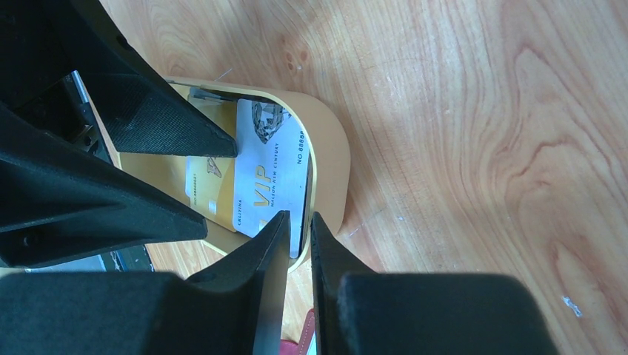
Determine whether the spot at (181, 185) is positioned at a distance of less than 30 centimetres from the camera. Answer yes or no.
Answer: yes
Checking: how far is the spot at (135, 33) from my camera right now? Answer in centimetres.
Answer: 28.2
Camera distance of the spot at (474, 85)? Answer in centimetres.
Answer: 14.0
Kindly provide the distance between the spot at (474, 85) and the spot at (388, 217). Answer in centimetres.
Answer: 7.9
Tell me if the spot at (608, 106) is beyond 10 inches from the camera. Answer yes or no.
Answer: no
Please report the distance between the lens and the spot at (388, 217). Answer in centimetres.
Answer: 17.7
